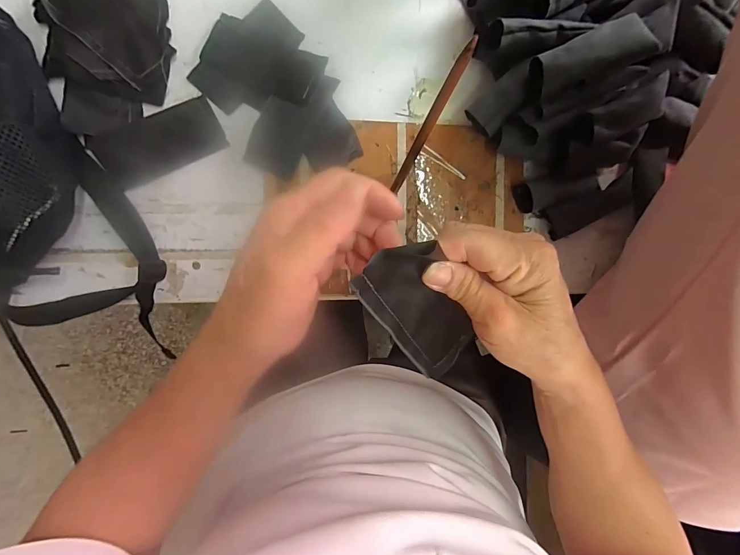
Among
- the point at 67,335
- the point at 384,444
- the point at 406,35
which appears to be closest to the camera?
the point at 384,444

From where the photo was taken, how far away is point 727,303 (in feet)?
0.72

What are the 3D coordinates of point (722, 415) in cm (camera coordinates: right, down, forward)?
(23.3, 9.2, 22.8)

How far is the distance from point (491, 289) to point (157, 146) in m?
0.34

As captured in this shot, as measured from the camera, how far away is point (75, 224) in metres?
0.34

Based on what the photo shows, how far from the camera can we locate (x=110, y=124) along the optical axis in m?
0.34

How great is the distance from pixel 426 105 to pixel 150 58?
27.7cm

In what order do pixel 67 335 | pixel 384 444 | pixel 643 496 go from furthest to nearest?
1. pixel 67 335
2. pixel 384 444
3. pixel 643 496

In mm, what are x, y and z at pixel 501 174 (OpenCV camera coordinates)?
(141, -109, 376)

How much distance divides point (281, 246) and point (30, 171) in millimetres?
294

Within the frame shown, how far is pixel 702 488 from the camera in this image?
0.26 metres

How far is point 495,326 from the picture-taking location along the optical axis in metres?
0.18

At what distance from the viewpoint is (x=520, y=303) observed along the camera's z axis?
0.18 m

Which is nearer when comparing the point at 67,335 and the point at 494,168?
the point at 494,168

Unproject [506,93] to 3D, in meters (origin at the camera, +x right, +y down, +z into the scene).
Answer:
(0.135, -0.181, 0.347)

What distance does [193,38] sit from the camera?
0.35 m

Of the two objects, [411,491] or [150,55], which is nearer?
[411,491]

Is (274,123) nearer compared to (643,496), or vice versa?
(643,496)

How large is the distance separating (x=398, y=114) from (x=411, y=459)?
0.33 metres

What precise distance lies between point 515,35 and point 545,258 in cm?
26.2

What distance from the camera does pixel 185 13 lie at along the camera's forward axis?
0.35 meters

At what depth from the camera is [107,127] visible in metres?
0.34

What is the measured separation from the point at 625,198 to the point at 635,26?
166mm
